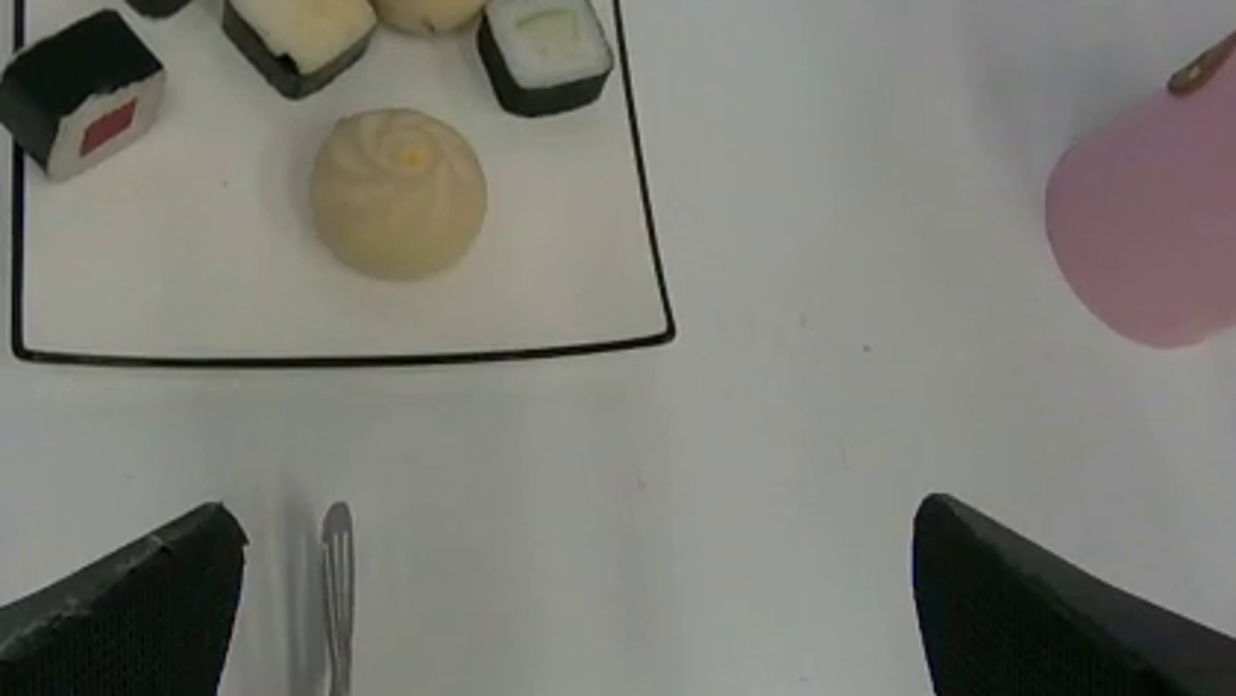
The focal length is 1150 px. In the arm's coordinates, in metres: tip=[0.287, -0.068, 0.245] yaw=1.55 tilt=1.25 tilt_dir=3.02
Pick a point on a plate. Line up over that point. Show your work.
Plate: at (180, 256)
Where the gripper would land: (349, 691)
Error right in the picture ≈ -0.066 m
Error up in the picture ≈ 0.135 m
Picture right, in the arm's axes = (cos(yaw), sin(yaw)) = (cos(1.55), sin(1.55)) = (0.021, 1.000)
Picture up, in the arm's axes = (-sin(yaw), cos(yaw)) = (-1.000, 0.021)
Move = error right × picture right + error up × picture up = -0.066 × (0.021, 1.000) + 0.135 × (-1.000, 0.021) = (-0.136, -0.063) m
Goal = tip + move = (0.287, -0.068) + (-0.136, -0.063) = (0.151, -0.131) m
Distance to move = √((-0.136)² + (-0.063)²) = 0.150 m
Lined up to begin with (within 0.02 m)? 0.150 ≥ 0.02, so no
